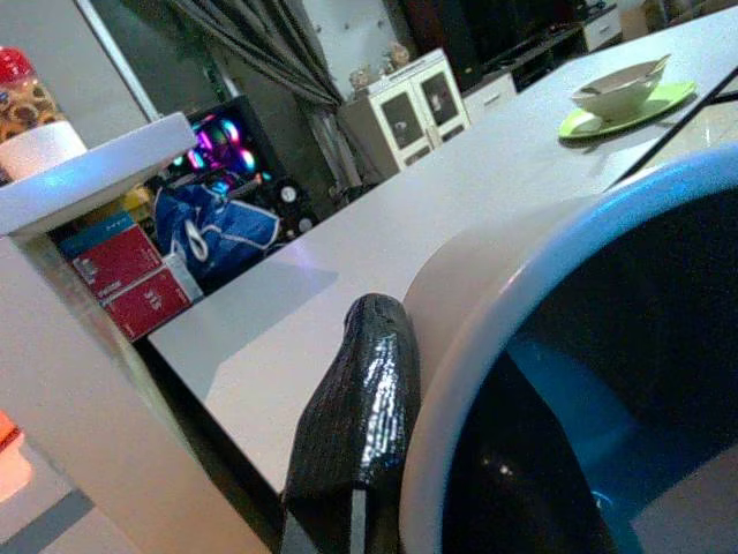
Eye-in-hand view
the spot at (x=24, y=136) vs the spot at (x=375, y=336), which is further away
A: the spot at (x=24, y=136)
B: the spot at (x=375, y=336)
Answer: A
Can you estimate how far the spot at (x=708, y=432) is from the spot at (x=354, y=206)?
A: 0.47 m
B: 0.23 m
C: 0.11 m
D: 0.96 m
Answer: D
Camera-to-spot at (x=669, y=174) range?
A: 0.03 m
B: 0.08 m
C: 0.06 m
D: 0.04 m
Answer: C
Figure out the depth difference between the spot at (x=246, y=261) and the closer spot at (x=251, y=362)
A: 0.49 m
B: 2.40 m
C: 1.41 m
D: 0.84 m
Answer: A
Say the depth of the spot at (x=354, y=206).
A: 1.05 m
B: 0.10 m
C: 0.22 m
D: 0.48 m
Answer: A
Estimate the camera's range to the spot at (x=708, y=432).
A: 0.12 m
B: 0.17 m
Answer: A
